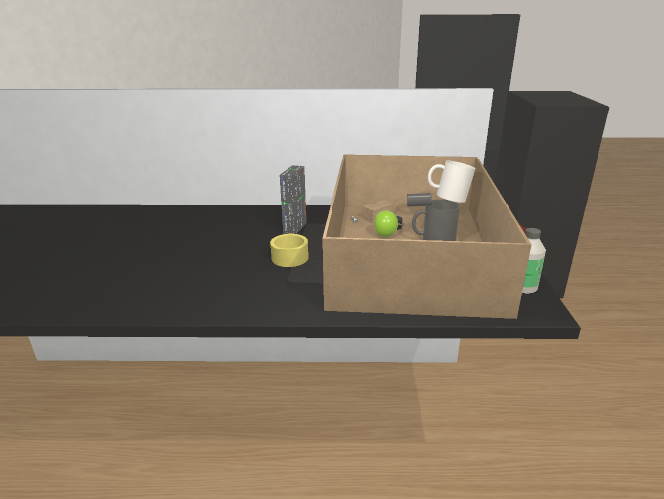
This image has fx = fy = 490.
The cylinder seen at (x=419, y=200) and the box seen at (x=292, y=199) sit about 34 centimeters from each other.
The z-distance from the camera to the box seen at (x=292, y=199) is 133 centimeters.
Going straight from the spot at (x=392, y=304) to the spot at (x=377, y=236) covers 38 centimeters.
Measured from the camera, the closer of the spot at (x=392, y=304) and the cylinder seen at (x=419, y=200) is the spot at (x=392, y=304).
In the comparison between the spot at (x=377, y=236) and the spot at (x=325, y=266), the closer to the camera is the spot at (x=325, y=266).
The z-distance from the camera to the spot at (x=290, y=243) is 128 centimeters.
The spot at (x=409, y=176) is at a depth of 150 centimeters.
